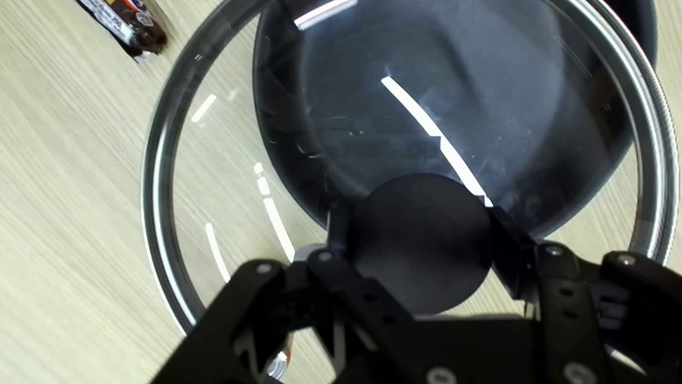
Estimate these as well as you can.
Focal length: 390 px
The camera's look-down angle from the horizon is 71 deg.
